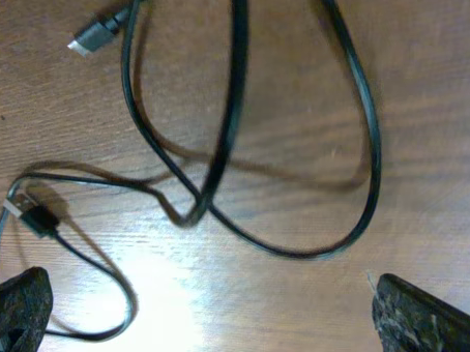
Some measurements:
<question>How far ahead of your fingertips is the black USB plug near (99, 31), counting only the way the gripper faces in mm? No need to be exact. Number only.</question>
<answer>77</answer>
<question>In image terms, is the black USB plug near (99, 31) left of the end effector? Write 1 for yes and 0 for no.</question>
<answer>1</answer>
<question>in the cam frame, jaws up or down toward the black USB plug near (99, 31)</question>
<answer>up</answer>
